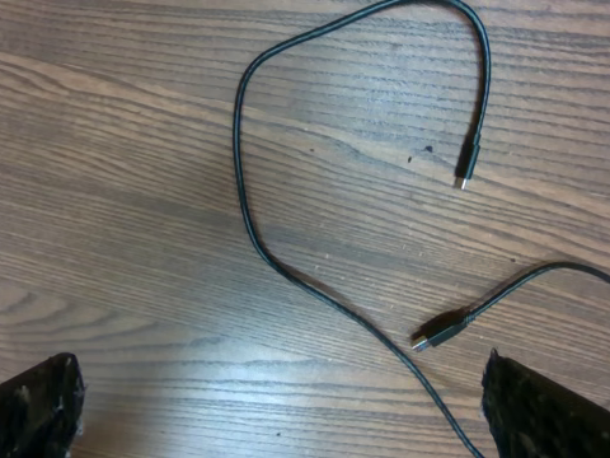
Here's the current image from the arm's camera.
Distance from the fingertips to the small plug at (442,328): 233mm.
